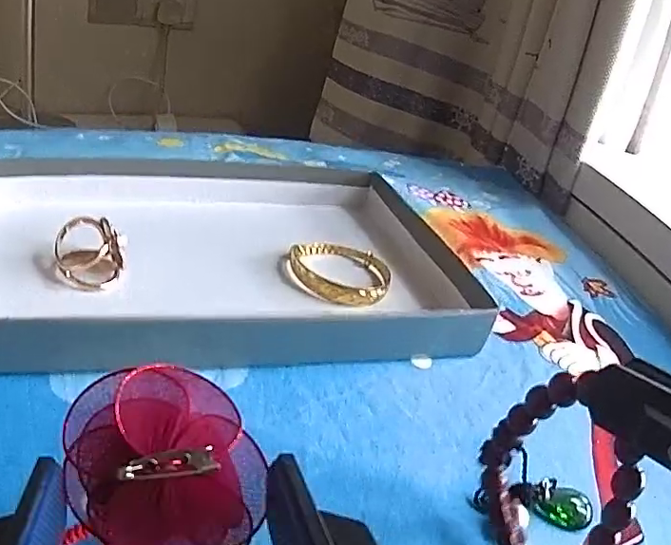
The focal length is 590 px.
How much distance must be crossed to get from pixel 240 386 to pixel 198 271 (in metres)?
0.09

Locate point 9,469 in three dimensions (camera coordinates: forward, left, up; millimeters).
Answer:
(184, 119, -74)

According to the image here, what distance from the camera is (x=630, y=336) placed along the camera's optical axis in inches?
16.33

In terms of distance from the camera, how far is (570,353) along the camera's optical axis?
366mm

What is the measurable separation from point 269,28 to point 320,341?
83.9 cm

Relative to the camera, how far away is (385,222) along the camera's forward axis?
0.42 meters

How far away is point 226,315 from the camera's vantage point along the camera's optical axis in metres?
0.25

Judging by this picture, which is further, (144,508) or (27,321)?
(27,321)

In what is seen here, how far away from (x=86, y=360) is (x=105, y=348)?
10mm

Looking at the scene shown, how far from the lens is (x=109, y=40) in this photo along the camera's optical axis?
0.88 meters

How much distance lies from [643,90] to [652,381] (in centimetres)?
64.1

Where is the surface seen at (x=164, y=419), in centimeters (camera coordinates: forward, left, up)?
(11.3, 3.4, -3.0)

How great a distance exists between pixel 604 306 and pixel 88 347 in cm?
39.2

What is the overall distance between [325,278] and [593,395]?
0.19 metres

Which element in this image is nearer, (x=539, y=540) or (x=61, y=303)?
(x=539, y=540)

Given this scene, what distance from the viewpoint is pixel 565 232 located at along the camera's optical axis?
553mm

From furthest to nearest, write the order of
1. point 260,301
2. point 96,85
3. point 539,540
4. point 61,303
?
point 96,85, point 260,301, point 61,303, point 539,540

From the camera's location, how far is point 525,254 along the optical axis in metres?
0.48

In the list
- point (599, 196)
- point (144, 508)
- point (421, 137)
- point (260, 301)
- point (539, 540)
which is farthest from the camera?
point (421, 137)

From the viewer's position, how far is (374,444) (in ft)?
0.83

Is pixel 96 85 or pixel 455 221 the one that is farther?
pixel 96 85

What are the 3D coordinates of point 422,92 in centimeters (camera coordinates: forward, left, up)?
(75.4, -12.5, 23.7)

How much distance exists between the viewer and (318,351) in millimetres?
280
